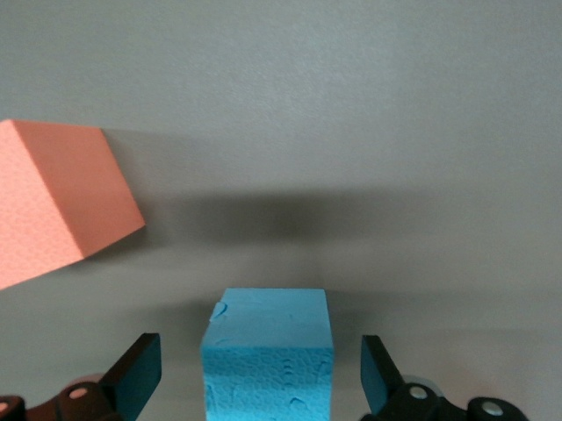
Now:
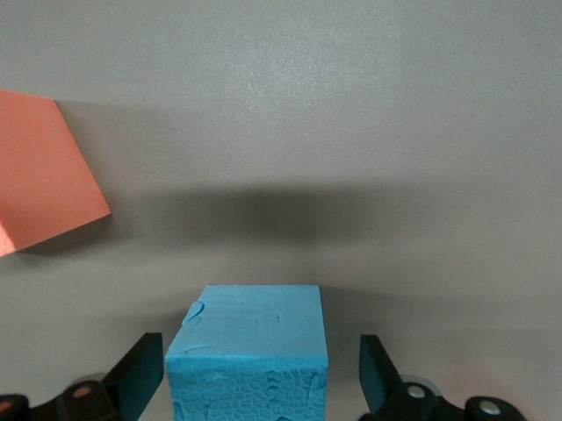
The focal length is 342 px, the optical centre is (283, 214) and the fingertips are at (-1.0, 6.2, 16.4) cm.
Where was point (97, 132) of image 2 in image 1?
[135, 156]
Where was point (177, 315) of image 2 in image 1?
[200, 314]
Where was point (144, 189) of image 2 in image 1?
[174, 203]
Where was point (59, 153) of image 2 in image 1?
[106, 175]
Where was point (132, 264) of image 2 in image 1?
[162, 269]
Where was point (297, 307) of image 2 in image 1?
[306, 307]
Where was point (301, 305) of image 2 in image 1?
[310, 306]
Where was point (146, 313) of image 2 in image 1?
[173, 312]
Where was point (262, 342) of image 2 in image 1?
[278, 336]
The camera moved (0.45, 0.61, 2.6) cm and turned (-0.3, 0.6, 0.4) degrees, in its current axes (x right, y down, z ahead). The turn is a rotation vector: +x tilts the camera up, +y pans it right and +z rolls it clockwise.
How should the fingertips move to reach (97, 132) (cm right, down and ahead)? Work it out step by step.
In image 1: (135, 156)
Lens distortion: small
Corrected for the turn = (135, 156) rotated by (0.3, -0.6, -0.4) degrees = (130, 155)
Disparity in x = 130 - 97 = 33 px
Pixels from centre = 130 - 283 = -153 px
Depth = (focal length · move right - pixels from centre · move ahead) / disparity = (342 · 0.45 - (-153) · 2.6) / 33 = (153.9 - (-397.8)) / 33 = 551.7 / 33 = 16.7 cm
Right of the camera = (x - centre x) · depth / focal length = (97 - 283) · 16.7 / 342 = -9.1 cm
Down from the camera = (y - centre y) · depth / focal length = (132 - 214) · 16.7 / 342 = -4.0 cm
Offset = (right, down, depth) - fingertips = (-9.1, -4.0, 16.7) - (-1.0, 6.2, 16.4) = (-8.1, -10.2, 0.3) cm
Would the fingertips close on that exact spot? no
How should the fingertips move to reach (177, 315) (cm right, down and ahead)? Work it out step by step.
In image 1: (200, 314)
Lens distortion: small
Corrected for the turn = (200, 314) rotated by (0.3, -0.6, -0.4) degrees = (197, 313)
Disparity in x = 197 - 177 = 20 px
Pixels from centre = 197 - 283 = -86 px
Depth = (focal length · move right - pixels from centre · move ahead) / disparity = (342 · 0.45 - (-86) · 2.6) / 20 = (153.9 - (-223.6)) / 20 = 377.5 / 20 = 18.9 cm
Right of the camera = (x - centre x) · depth / focal length = (177 - 283) · 18.9 / 342 = -5.9 cm
Down from the camera = (y - centre y) · depth / focal length = (315 - 214) · 18.9 / 342 = 5.6 cm
Offset = (right, down, depth) - fingertips = (-5.9, 5.6, 18.9) - (-1.0, 6.2, 16.4) = (-4.9, -0.6, 2.5) cm
Would the fingertips close on that exact spot? no
